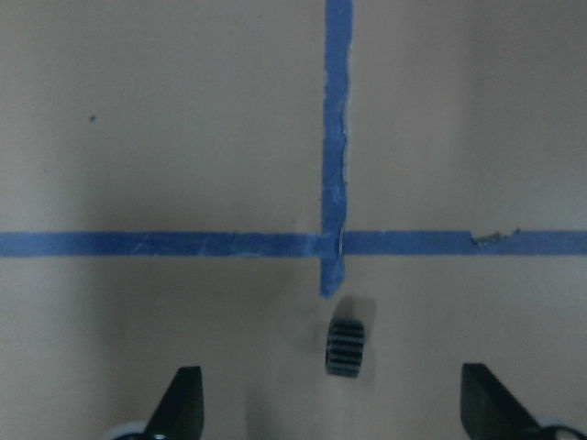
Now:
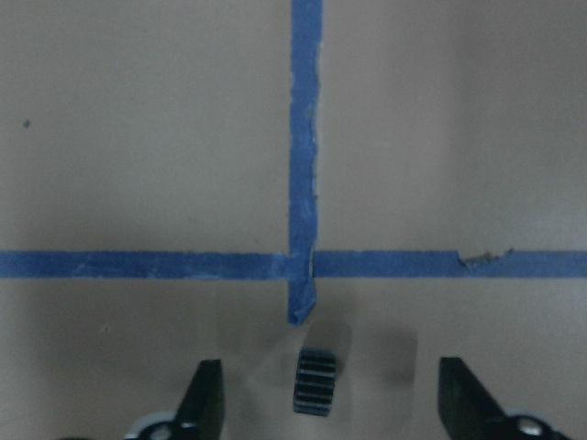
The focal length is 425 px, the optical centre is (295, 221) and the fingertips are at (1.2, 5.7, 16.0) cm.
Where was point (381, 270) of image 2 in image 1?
[402, 249]
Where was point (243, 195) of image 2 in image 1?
[282, 182]
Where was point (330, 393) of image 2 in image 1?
[360, 356]
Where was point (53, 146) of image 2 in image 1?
[116, 138]
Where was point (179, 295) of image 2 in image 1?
[225, 271]
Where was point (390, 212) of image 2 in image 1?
[410, 196]
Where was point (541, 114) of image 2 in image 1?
[545, 107]
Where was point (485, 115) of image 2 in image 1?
[495, 109]
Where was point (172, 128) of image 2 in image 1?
[220, 122]
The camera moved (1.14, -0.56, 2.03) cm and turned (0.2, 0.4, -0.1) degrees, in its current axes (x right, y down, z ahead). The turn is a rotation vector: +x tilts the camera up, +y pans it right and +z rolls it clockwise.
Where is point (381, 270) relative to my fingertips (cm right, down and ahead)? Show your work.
Match in image 1: (402, 249)
Lens distortion: small
Without the rotation = (402, 249) rotated by (-0.2, -0.4, 0.1) degrees = (399, 251)
Disparity in y = 251 - 270 = -19 px
Pixels from centre = 251 - 221 = 30 px
Depth = (focal length * move down - pixels from centre * move ahead) / disparity = (425 * (-0.56) - 30 * 2.03) / (-19) = (-238 - 60.9) / (-19) = -298.9 / (-19) = 15.7 cm
Right of the camera = (x - centre x) * depth / focal length = (381 - 295) * 15.7 / 425 = 3.2 cm
Down from the camera = (y - centre y) * depth / focal length = (270 - 221) * 15.7 / 425 = 1.8 cm
From the fingertips = (right, down, depth) - fingertips = (3.2, 1.8, 15.7) - (1.2, 5.7, 16.0) = (2.0, -3.9, -0.3) cm
Between the fingers? no
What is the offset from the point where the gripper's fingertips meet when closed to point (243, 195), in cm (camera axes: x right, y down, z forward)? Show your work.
Match in image 1: (282, 182)
Lens distortion: small
Without the rotation = (282, 182) rotated by (-0.2, -0.4, 0.1) degrees = (279, 183)
Disparity in x = 279 - 243 = 36 px
Pixels from centre = 279 - 295 = -16 px
Depth = (focal length * move right - pixels from centre * move ahead) / disparity = (425 * 1.14 - (-16) * 2.03) / 36 = (484.5 - (-32.48)) / 36 = 516.98 / 36 = 14.4 cm
Right of the camera = (x - centre x) * depth / focal length = (243 - 295) * 14.4 / 425 = -1.8 cm
Down from the camera = (y - centre y) * depth / focal length = (195 - 221) * 14.4 / 425 = -0.9 cm
From the fingertips = (right, down, depth) - fingertips = (-1.8, -0.9, 14.4) - (1.2, 5.7, 16.0) = (-3.0, -6.6, -1.6) cm
Between the fingers? no
